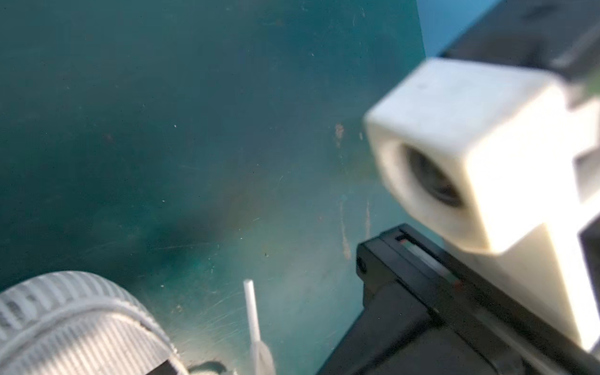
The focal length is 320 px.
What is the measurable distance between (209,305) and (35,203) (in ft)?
0.322

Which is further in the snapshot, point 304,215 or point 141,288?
point 304,215

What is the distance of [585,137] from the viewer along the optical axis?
69 mm

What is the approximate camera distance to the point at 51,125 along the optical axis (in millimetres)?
130

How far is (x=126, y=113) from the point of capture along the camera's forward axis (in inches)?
6.11

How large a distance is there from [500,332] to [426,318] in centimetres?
2.2

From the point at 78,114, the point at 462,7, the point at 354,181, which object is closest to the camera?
the point at 78,114

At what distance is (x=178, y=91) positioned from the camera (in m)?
0.179

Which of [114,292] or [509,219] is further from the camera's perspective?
[114,292]

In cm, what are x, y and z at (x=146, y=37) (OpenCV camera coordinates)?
(-8.0, -7.1, 16.9)

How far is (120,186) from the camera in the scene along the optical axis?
0.148m

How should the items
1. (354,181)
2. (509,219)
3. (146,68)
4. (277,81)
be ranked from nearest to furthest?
1. (509,219)
2. (146,68)
3. (277,81)
4. (354,181)

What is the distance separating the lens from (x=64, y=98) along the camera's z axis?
13.6 cm

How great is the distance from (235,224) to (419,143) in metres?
0.152

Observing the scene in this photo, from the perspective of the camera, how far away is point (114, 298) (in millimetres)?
112

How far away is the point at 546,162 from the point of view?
0.062m

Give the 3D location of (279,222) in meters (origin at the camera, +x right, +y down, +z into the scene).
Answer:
(-0.016, 0.025, 0.231)

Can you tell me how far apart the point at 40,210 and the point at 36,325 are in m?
0.051

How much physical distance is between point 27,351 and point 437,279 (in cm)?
14.0

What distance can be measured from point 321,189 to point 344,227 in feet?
0.148

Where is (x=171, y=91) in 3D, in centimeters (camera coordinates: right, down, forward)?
(-7.1, -4.8, 17.6)

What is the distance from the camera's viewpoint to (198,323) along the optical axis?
17.1 cm

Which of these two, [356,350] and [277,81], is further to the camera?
[277,81]
